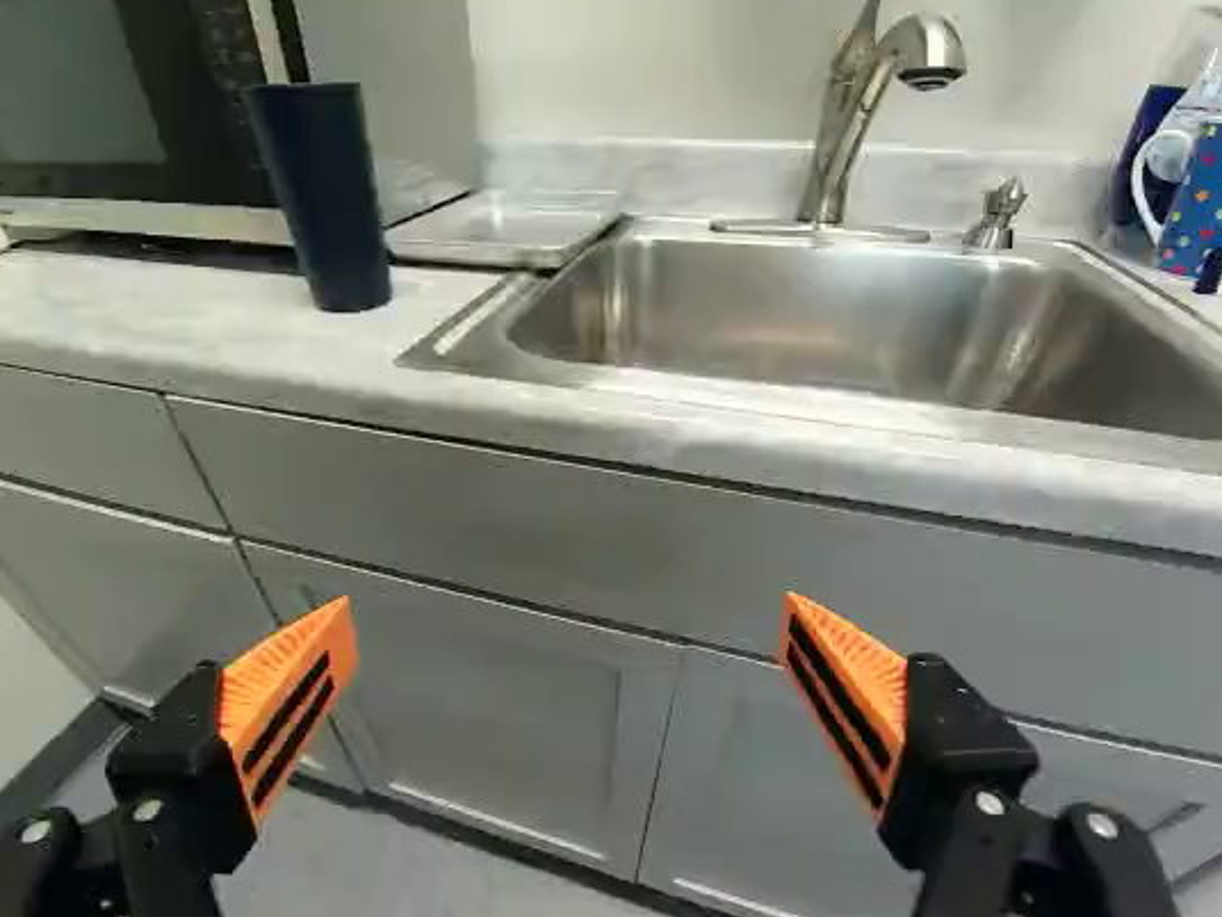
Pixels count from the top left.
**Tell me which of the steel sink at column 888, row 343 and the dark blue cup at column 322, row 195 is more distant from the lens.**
the steel sink

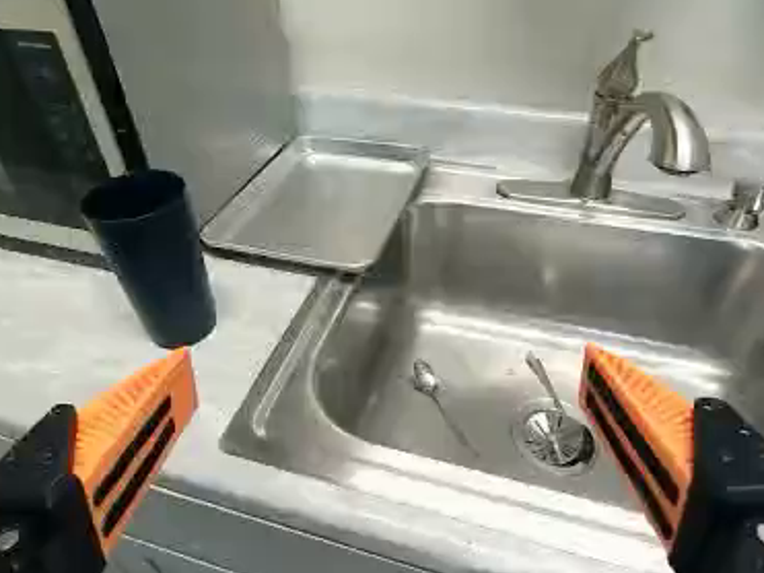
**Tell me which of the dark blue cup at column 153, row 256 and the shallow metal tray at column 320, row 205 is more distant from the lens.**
the shallow metal tray

